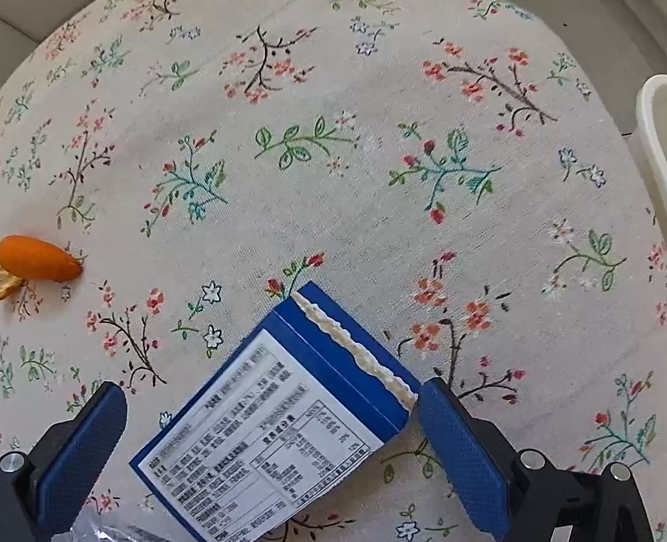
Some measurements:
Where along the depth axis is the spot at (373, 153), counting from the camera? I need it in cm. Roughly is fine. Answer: around 14 centimetres
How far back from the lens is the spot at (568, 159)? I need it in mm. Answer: around 119 millimetres
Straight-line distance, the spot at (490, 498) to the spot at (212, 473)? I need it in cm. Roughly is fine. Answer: around 9 centimetres
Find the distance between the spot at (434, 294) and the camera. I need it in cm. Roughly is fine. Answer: around 12 centimetres
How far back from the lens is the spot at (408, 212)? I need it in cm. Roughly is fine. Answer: around 13 centimetres
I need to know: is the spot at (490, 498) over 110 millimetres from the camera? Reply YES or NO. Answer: NO
